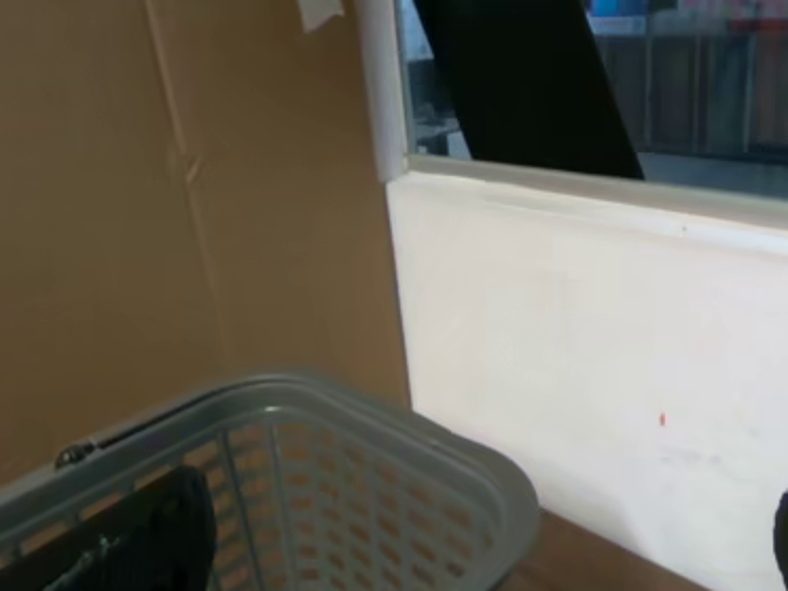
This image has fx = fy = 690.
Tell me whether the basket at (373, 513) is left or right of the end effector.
left
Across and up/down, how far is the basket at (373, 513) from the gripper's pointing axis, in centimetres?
left: 8.4, down: 30.9
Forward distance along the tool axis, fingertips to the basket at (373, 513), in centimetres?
29.6
